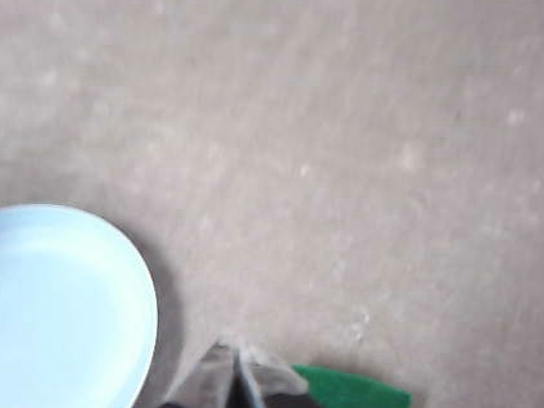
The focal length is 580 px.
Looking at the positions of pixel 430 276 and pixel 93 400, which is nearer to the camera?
pixel 93 400

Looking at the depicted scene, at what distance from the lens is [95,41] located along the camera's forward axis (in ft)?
1.807

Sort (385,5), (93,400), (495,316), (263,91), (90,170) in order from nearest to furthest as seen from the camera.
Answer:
(93,400) → (495,316) → (90,170) → (263,91) → (385,5)

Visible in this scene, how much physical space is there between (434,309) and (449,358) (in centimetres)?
3.2

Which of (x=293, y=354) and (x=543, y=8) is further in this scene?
(x=543, y=8)

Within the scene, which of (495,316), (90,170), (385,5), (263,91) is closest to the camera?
(495,316)

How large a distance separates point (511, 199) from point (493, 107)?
0.088 meters

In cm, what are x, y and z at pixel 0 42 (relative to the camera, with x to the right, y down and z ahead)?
(-26.4, -15.7, 56.2)

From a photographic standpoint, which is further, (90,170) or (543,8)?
(543,8)

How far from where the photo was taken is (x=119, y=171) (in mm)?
452

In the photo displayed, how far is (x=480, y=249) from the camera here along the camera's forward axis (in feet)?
1.269

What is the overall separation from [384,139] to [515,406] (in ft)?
0.689

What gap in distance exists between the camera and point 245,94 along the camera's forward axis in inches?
19.37

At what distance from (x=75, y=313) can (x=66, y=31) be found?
31.4 centimetres

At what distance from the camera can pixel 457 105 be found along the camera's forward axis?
18.28 inches

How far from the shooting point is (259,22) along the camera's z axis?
547 millimetres

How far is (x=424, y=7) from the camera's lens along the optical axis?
0.538 metres

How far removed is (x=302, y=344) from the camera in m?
0.356

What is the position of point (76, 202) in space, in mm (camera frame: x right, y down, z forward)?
(-150, -2, 437)

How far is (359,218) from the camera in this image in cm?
40.9

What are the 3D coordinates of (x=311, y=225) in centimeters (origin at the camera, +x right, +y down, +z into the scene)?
(2.7, 1.5, 40.8)

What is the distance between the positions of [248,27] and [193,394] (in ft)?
1.597

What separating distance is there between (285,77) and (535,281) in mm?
254
